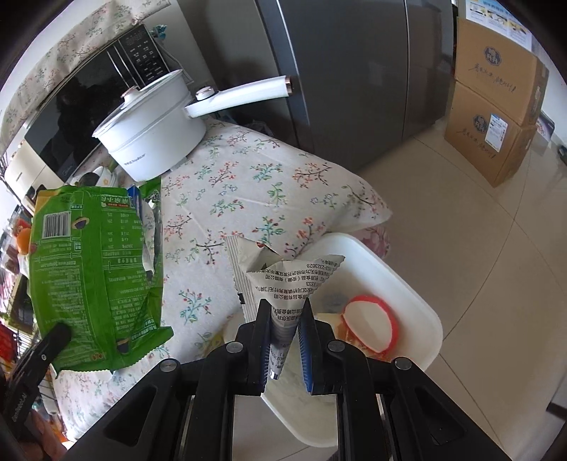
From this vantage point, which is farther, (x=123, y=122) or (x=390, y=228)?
(x=390, y=228)

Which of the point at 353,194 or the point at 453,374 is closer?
the point at 353,194

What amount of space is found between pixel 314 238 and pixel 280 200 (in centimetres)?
6.9

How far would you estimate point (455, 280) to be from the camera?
1.467 feet

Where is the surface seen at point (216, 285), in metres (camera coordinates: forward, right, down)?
(0.240, -0.079, 0.041)

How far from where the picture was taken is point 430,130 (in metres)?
0.710

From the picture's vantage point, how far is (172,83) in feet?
0.907

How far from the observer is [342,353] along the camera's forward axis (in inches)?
2.86

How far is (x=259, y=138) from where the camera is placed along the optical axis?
0.362m

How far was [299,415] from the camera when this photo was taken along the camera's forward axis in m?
0.217

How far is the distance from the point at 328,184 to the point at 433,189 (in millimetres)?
546

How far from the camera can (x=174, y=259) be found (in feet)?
0.909

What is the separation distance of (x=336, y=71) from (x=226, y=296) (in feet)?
1.537

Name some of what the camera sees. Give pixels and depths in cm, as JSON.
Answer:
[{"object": "grey fridge", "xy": [354, 70], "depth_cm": 34.8}, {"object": "white printed wrapper", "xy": [293, 283], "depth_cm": 10.4}, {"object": "white bin", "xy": [407, 294], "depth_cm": 23.7}, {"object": "red-rimmed lid", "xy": [372, 323], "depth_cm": 32.3}]

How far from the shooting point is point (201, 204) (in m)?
0.316

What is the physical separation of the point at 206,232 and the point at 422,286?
50.3 cm

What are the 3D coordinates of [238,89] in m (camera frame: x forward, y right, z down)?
(0.302, -0.082, -0.282)

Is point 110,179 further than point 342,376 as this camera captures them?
Yes
